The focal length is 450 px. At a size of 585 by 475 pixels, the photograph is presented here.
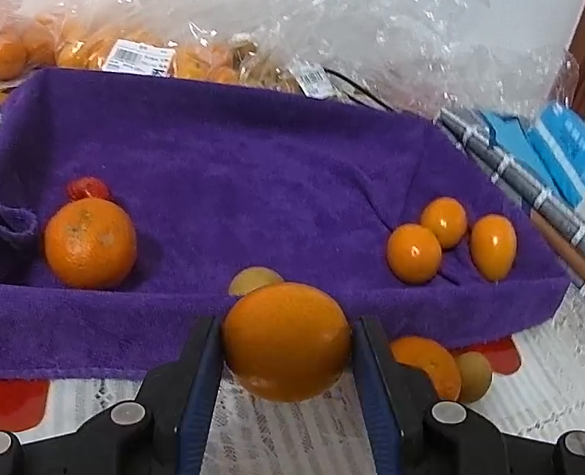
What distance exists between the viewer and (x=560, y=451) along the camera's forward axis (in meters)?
0.066

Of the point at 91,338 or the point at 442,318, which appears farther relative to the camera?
the point at 442,318

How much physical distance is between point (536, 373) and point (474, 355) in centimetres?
6.6

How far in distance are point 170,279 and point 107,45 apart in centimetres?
25.5

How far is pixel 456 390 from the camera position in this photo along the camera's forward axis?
175 millimetres

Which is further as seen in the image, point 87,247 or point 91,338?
point 87,247

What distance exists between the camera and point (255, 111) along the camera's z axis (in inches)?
13.04

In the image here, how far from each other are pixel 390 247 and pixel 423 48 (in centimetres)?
33.1

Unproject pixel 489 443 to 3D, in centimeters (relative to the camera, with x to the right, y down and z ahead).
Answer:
(3.5, 3.7, 7.0)

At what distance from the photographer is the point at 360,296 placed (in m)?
0.183

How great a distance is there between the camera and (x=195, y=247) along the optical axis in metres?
0.226

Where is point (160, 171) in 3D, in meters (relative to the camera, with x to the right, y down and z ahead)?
(-0.081, -0.040, 0.267)

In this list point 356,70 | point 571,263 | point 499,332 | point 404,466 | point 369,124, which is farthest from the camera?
point 356,70

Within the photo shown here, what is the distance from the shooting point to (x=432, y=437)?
7.6cm

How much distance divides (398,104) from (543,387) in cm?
29.2

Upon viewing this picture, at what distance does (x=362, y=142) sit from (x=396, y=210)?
89 mm

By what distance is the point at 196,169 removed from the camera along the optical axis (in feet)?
0.912

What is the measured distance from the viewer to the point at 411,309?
0.629 ft

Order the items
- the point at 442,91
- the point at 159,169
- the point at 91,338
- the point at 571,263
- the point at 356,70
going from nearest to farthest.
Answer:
the point at 91,338 < the point at 159,169 < the point at 571,263 < the point at 356,70 < the point at 442,91

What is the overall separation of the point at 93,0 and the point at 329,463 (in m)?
0.412

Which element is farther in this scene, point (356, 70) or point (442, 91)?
point (442, 91)

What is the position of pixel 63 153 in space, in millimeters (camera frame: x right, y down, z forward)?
(-142, -51, 250)

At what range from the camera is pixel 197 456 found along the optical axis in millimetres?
81
